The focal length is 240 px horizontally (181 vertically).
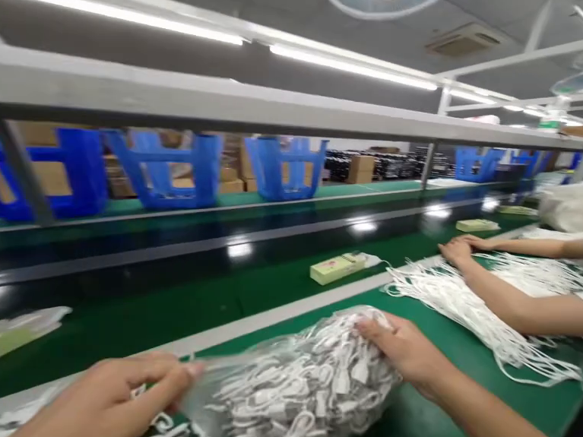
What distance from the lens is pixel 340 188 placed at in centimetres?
152.3

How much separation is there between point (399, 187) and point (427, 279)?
4.219 ft

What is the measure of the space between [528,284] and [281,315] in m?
0.61

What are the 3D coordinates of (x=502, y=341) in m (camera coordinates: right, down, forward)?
(0.362, 0.282, 0.371)

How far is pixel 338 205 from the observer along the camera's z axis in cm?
148.8

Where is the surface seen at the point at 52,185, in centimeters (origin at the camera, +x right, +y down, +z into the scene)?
(-86.2, -17.0, 104.4)

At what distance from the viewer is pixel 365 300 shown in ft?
1.72

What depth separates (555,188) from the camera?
768 millimetres

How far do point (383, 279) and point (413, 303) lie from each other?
10.3 centimetres

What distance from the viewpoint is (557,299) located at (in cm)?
35.0

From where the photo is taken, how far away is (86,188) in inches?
44.10

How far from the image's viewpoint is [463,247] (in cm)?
63.7

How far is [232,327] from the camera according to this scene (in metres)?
0.47

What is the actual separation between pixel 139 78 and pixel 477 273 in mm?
750

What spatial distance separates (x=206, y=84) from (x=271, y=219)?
120.8 centimetres

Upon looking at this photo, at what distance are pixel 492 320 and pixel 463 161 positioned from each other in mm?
2695

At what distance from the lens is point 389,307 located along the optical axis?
1.648 feet

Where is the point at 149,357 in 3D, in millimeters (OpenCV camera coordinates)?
(-116, 155, 238)
